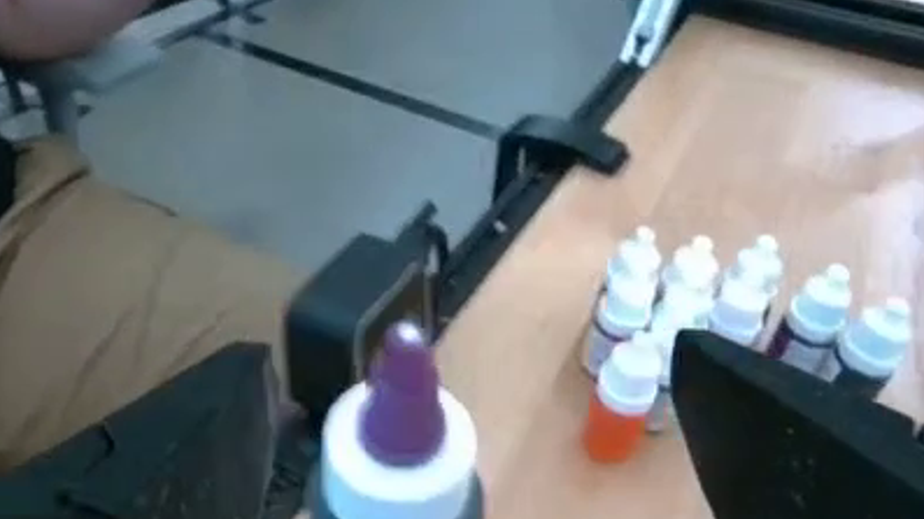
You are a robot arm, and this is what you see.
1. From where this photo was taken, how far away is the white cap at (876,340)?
242 millimeters
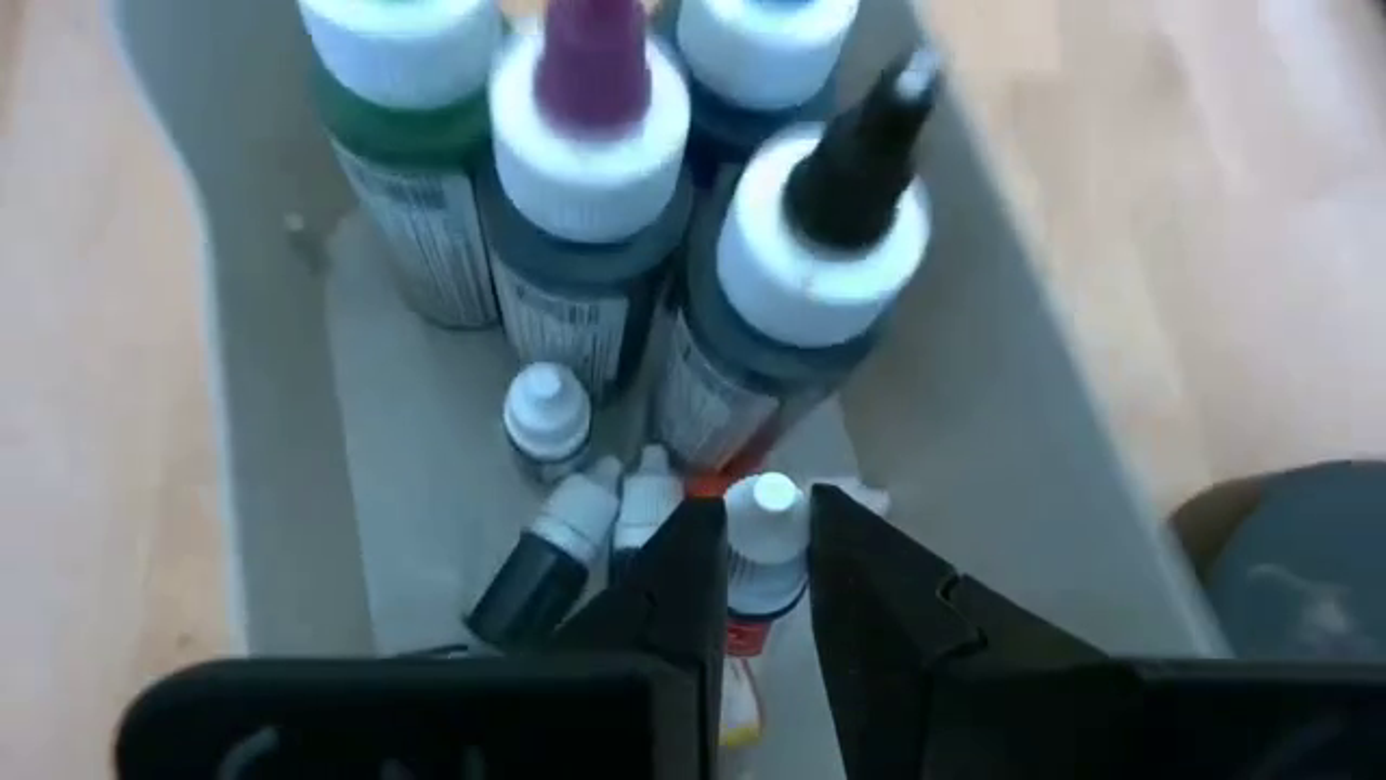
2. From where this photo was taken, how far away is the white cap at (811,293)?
92 millimeters
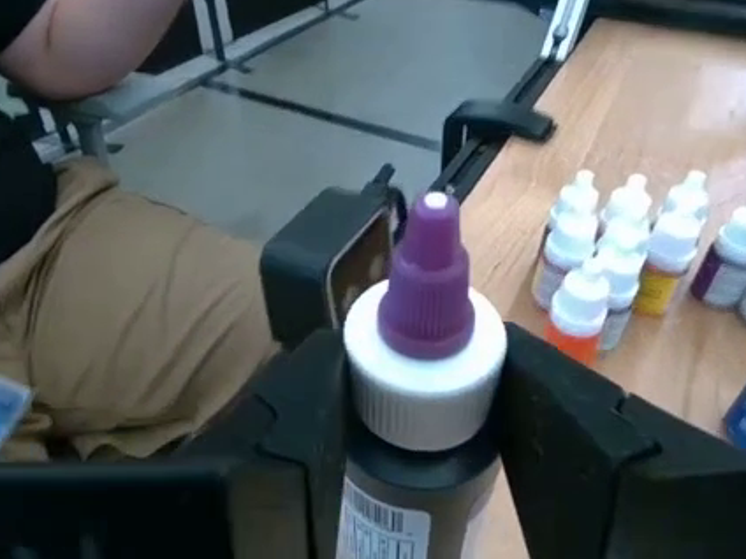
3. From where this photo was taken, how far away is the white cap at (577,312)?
184 millimeters
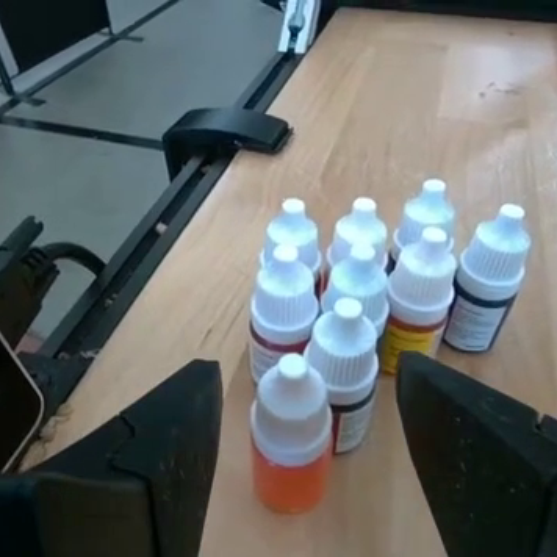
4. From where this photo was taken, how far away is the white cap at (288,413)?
100 millimeters
